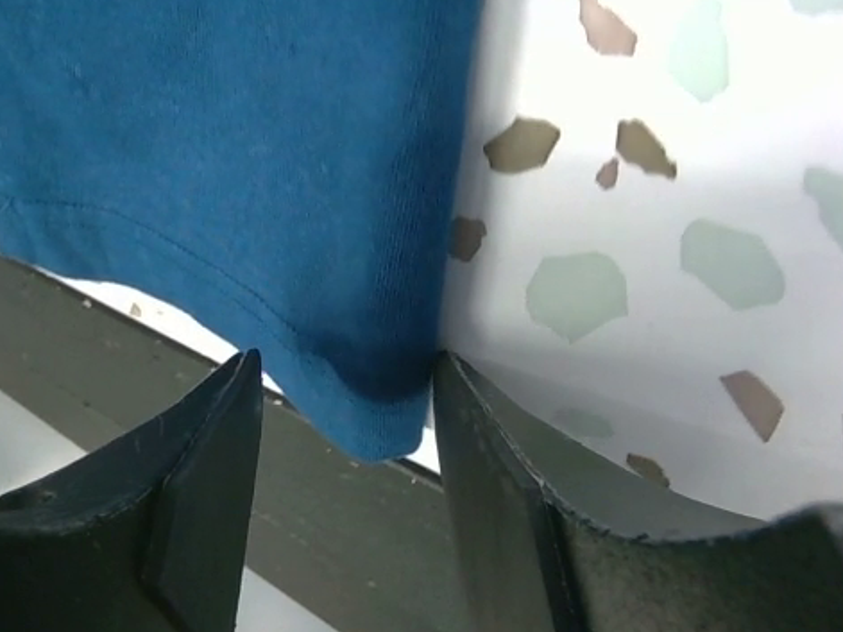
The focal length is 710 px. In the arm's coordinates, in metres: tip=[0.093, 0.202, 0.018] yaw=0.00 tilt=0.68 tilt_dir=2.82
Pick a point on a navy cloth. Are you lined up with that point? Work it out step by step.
Navy cloth: pixel (187, 54)
Spot straight below the gripper: (354, 360)
Offset right in the picture ≈ -0.043 m
Offset up in the picture ≈ 0.056 m
Picture right, in the arm's axes = (cos(yaw), sin(yaw)) = (cos(0.00), sin(0.00)) = (1.000, 0.000)
Picture up, in the arm's axes = (-sin(yaw), cos(yaw)) = (0.000, 1.000)
Move = offset right × picture right + offset up × picture up = -0.043 × (1.000, 0.000) + 0.056 × (0.000, 1.000) = (-0.043, 0.056) m
Target = tip + move = (0.093, 0.202) + (-0.043, 0.056) = (0.050, 0.258) m
Distance to move = √((-0.043)² + 0.056²) = 0.071 m
Lined up (within 0.02 m)? 0.071 ≥ 0.02, so no
